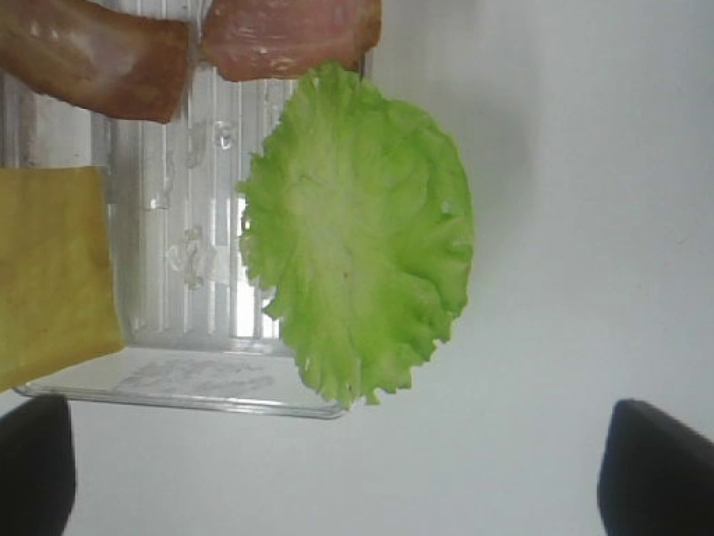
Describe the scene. A clear, ridged plastic tray sits on a white surface, holding pieces of pinkish-brown meat and a flat yellow item. A green lettuce leaf lies partly over the tray's edge. Dark gripper fingertips show at the lower left and right.
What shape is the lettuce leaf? Roughly oval, with frilly edges
Quick check: how far is the bacon strip at 49,35 from the lettuce at 361,231 in m? Round it. Answer in JSON. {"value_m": 0.14}
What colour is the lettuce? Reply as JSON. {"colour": "green"}
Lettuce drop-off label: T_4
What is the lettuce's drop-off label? T_4
Ranking the spot at pixel 668,469 and the bacon strip at 49,35 by distance from the camera, which comes out farther? Answer in JSON. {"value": "bacon strip at 49,35"}
